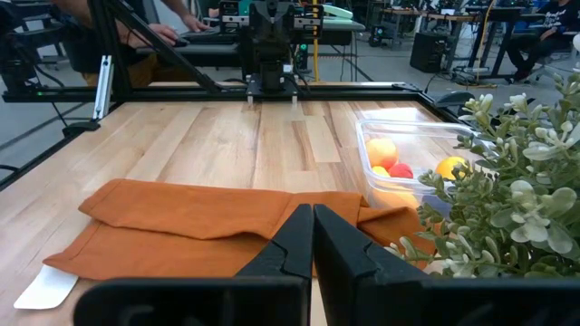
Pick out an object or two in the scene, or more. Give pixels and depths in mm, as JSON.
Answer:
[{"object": "red-orange round fruit", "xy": [382, 151], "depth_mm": 398}]

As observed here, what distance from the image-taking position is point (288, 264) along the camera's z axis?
0.063 m

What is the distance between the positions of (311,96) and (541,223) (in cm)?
68.4

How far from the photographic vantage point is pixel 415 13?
4613 millimetres

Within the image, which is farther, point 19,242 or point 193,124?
point 193,124

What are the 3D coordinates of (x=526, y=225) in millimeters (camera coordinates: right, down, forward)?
(74, 19, 90)

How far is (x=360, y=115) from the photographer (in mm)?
649

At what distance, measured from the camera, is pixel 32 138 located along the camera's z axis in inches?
22.63

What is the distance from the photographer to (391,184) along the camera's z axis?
0.297m

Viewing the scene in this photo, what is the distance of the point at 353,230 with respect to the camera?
8.2cm

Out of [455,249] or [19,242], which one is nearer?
[455,249]

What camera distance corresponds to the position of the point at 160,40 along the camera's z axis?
657mm

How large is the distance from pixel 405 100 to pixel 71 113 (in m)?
0.848

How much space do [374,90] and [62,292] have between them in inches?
30.13

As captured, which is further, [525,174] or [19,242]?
[19,242]

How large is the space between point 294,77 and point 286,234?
77.7 cm

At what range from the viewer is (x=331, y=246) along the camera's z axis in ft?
0.267

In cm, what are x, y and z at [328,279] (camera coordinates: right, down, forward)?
(1.2, 3.3, 8.5)
